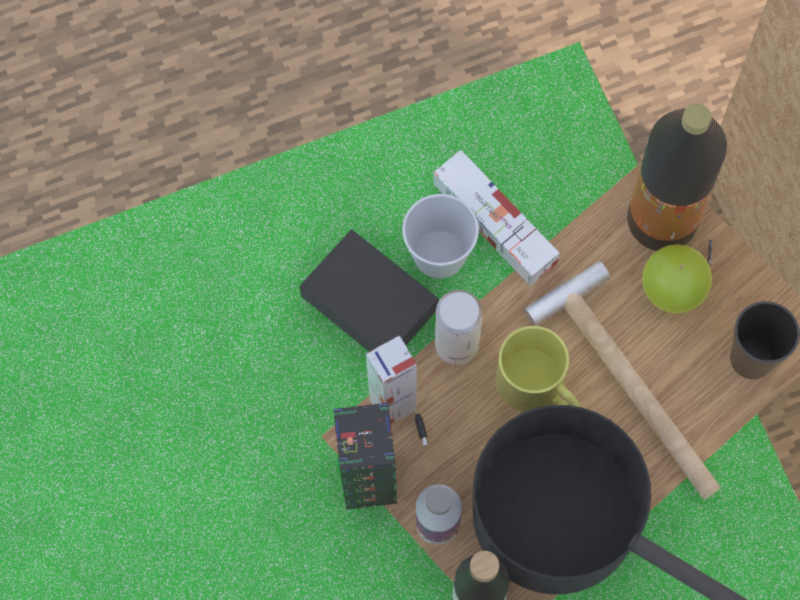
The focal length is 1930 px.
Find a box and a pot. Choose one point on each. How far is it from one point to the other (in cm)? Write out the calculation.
Box: at (368, 294), depth ≈ 231.0 cm
Pot: at (569, 503), depth ≈ 226.5 cm
Offset across the image ≈ 34.1 cm
Depth offset = 231.0 − 226.5 = 4.5 cm
Straight-line distance = √(offset across the image² + depth offset²) = √(34.1² + 4.5²) = 34.4 cm
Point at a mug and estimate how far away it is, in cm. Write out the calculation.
Pixel: (533, 369)
Opposite edges: (532, 326), (539, 406)
Size in pixels = √((539 − 532)² + (406 − 326)²) = 80 px
True size ≈ 9.5 cm
Distance from the camera = focal length × true size / size in pixels = 1930 × 9.5 / 80 = 229.2 cm
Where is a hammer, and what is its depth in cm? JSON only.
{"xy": [621, 368], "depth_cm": 229.5}
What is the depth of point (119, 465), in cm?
229.0
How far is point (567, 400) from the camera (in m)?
2.235
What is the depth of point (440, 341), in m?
2.263
